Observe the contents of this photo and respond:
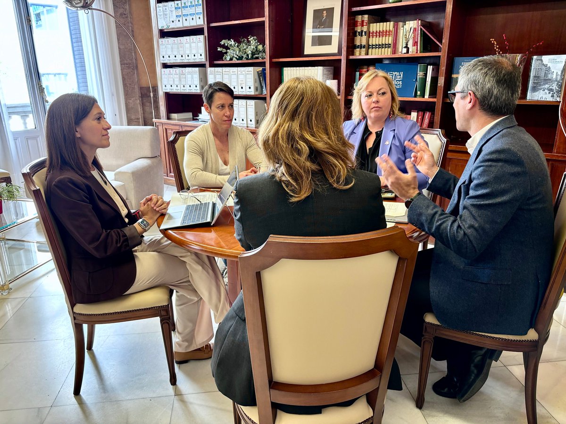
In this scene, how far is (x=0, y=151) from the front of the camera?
4.46 m

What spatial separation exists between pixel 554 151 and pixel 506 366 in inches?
67.4

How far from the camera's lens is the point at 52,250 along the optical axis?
1548mm

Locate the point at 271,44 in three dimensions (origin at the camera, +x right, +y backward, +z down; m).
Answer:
(-0.11, -4.03, -1.64)

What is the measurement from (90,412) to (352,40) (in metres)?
3.31

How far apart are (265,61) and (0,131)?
2949mm

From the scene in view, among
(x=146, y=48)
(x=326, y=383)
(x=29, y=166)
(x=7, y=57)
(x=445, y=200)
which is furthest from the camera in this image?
(x=146, y=48)

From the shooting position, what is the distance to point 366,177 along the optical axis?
1103 mm

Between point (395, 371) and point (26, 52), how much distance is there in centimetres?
517

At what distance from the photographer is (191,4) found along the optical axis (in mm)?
4445

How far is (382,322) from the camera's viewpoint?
41.2 inches

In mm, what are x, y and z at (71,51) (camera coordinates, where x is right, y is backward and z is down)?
(-2591, -5035, -1967)

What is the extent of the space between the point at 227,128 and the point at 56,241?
1.37 m

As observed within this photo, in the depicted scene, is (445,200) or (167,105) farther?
(167,105)

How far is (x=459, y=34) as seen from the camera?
3283 millimetres

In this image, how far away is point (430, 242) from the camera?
11.3ft

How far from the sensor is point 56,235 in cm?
154

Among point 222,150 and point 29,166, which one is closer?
point 29,166

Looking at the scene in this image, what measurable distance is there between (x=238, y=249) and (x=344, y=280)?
0.66 meters

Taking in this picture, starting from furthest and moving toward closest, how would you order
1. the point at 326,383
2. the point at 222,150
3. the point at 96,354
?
the point at 222,150 > the point at 96,354 > the point at 326,383

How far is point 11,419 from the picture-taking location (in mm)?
1686

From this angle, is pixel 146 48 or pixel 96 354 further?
pixel 146 48

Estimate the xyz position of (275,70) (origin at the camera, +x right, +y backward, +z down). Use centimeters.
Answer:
(-7, -418, -144)
